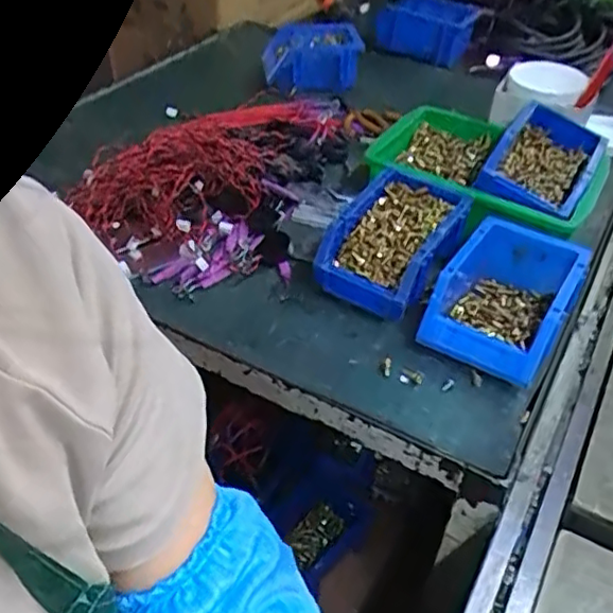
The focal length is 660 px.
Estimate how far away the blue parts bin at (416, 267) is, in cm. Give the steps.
Endpoints: (421, 180), (357, 307)
Real size ≈ 14.7 cm
Size in pixels = √((421 − 357)² + (307 − 180)²) = 142 px
Distance from the camera = focal length × real size / size in pixels = 660 × 14.7 / 142 = 68.3 cm
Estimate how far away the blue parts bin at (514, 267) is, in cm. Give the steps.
Endpoints: (535, 229), (474, 368)
Real size ≈ 14.3 cm
Size in pixels = √((535 − 474)² + (368 − 229)²) = 152 px
Distance from the camera = focal length × real size / size in pixels = 660 × 14.3 / 152 = 62.1 cm
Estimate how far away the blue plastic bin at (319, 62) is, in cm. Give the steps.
Endpoints: (263, 51), (363, 51)
Real size ≈ 15.7 cm
Size in pixels = 363 − 263 = 100 px
Distance from the camera = focal length × real size / size in pixels = 660 × 15.7 / 100 = 103.6 cm
